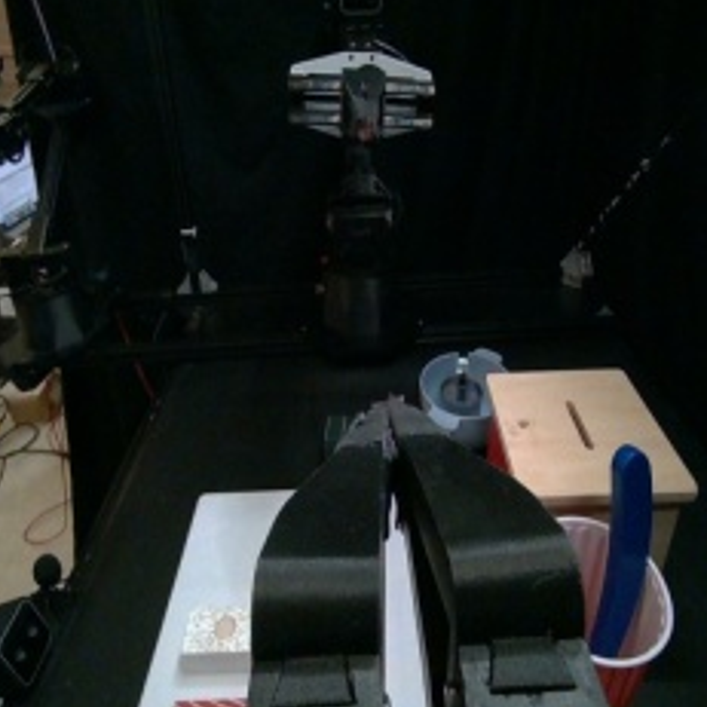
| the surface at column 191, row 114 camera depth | 31.3 inches |
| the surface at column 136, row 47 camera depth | 30.0 inches |
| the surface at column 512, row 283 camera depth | 33.4 inches |
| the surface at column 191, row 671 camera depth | 14.6 inches |
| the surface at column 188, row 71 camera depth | 30.6 inches |
